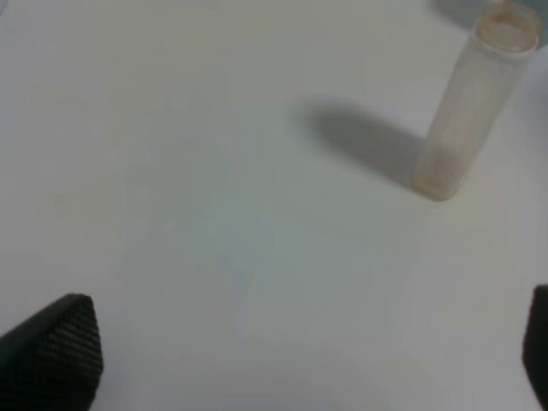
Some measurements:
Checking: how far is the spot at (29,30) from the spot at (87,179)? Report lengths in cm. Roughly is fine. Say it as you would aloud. nineteen centimetres
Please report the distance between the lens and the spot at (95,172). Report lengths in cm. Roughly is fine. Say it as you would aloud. thirty-nine centimetres
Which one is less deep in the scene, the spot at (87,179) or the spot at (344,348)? the spot at (344,348)
